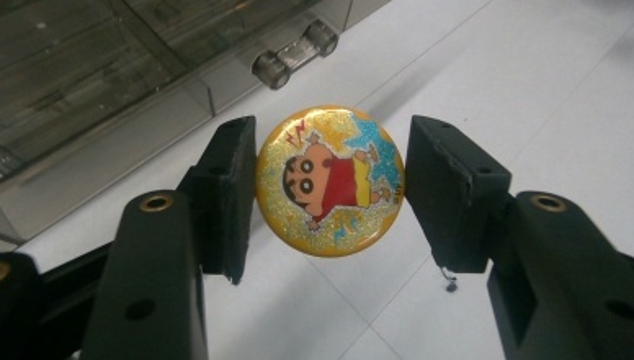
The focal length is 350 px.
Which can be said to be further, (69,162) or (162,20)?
(162,20)

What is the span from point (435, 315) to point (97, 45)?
0.206m

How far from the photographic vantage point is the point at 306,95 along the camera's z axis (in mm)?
223

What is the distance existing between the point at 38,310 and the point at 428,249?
0.167 metres

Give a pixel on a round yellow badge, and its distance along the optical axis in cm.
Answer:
(330, 179), 10.0 cm

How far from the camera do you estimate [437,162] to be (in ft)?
0.302

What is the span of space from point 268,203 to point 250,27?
0.526 ft

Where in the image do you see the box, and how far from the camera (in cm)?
(85, 66), 16.3 cm

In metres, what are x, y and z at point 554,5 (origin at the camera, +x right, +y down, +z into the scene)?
(0.194, -0.142, 0.291)

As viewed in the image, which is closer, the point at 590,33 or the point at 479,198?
the point at 479,198

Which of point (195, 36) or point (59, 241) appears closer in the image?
point (59, 241)

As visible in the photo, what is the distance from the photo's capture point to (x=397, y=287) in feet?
0.580

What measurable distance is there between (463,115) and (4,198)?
0.752ft

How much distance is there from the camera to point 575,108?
0.244 metres

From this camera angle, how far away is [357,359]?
16.0 cm

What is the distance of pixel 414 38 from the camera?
25.6 cm

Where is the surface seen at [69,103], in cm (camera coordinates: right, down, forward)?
(-12.1, -3.7, 16.8)

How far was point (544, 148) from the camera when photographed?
0.226m

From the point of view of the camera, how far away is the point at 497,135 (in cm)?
22.6
